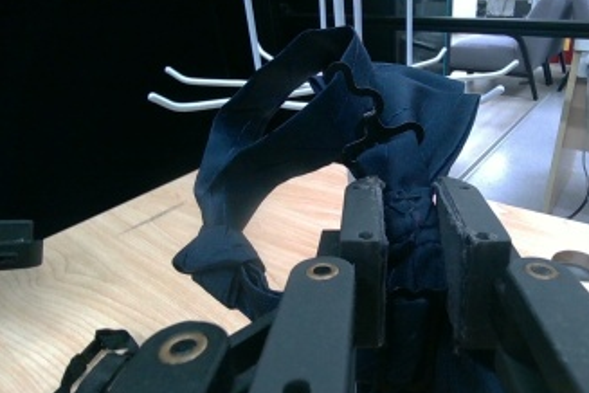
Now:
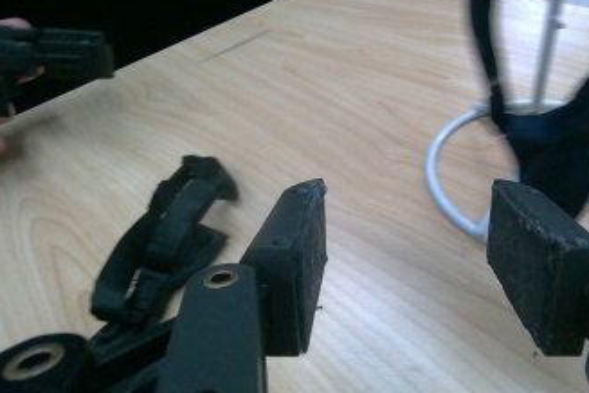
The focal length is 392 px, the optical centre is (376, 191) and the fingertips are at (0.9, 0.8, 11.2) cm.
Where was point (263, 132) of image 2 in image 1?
[170, 301]
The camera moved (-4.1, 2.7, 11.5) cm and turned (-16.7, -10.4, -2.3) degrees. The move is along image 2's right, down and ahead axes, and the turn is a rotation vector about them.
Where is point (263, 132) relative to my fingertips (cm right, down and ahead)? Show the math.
In image 1: (170, 301)
Lens distortion: small
Without the rotation = (170, 301) rotated by (16.7, 10.4, 2.3) degrees = (258, 174)
Parallax in y = 174 - 132 = 42 px
Pixels from centre = 174 - 191 = -17 px
Depth = (focal length * move down - pixels from centre * move ahead) / parallax = (392 * 2.7 - (-17) * 11.5) / 42 = (1058.4 - (-195.5)) / 42 = 1253.9 / 42 = 29.9 cm
Right of the camera = (x - centre x) * depth / focal length = (263 - 376) * 29.9 / 392 = -8.6 cm
Down from the camera = (y - centre y) * depth / focal length = (132 - 191) * 29.9 / 392 = -4.5 cm
From the fingertips = (right, down, depth) - fingertips = (-8.6, -4.5, 29.9) - (0.9, 0.8, 11.2) = (-9.5, -5.3, 18.7) cm
Would the fingertips close on that exact spot? no
